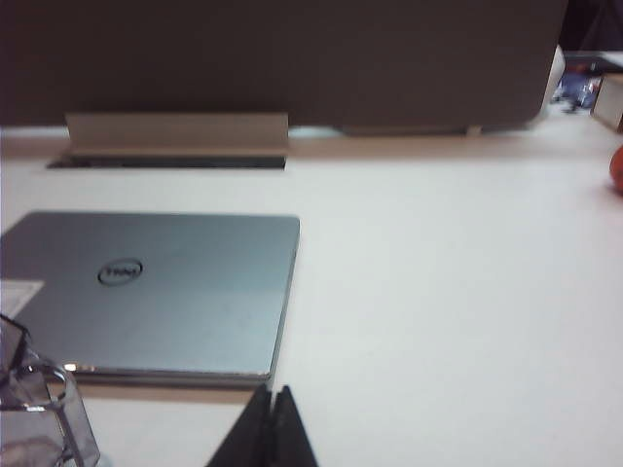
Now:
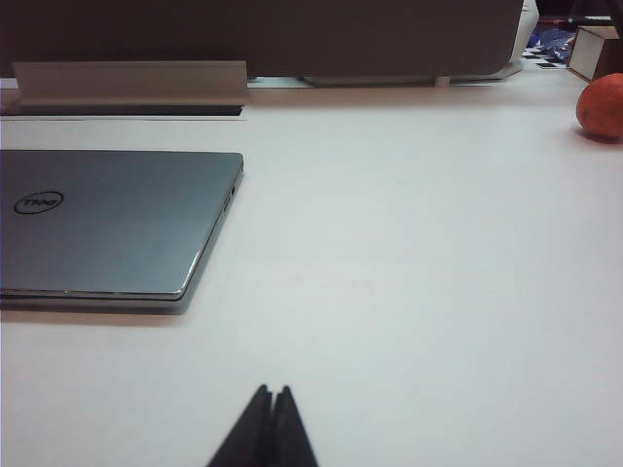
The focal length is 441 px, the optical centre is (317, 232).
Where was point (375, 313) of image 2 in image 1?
[446, 392]
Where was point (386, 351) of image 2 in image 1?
[463, 433]
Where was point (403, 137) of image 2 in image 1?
[444, 194]
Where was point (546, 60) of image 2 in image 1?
[570, 106]
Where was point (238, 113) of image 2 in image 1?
[282, 166]
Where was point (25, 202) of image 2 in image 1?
[107, 272]
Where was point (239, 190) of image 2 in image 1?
[298, 253]
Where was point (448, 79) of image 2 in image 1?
[479, 128]
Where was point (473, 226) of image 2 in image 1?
[525, 295]
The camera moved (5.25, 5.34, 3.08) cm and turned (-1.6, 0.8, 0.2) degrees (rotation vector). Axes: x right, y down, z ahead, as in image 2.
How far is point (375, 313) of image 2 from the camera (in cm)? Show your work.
Match in image 1: (446, 392)
Lens distortion: small
Without the rotation = (446, 392) rotated by (1.6, -0.8, -0.2) degrees = (439, 377)
Parallax in x = 439 − 375 = 64 px
Pixels from centre = 439 − 317 = 122 px
Depth = (focal length × move right − pixels from centre × move ahead) ÷ parallax = (441 × 5.25 − 122 × 3.08) ÷ 64 = (2315.25 − 375.76) ÷ 64 = 1939.49 ÷ 64 = 30.3 cm
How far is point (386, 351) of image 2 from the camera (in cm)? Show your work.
Match in image 1: (463, 433)
Lens distortion: small
Without the rotation = (463, 433) rotated by (1.6, -0.8, -0.2) degrees = (455, 417)
Parallax in x = 455 − 386 = 69 px
Pixels from centre = 455 − 317 = 138 px
Depth = (focal length × move right − pixels from centre × move ahead) ÷ parallax = (441 × 5.25 − 138 × 3.08) ÷ 69 = (2315.25 − 425.04) ÷ 69 = 1890.21 ÷ 69 = 27.4 cm
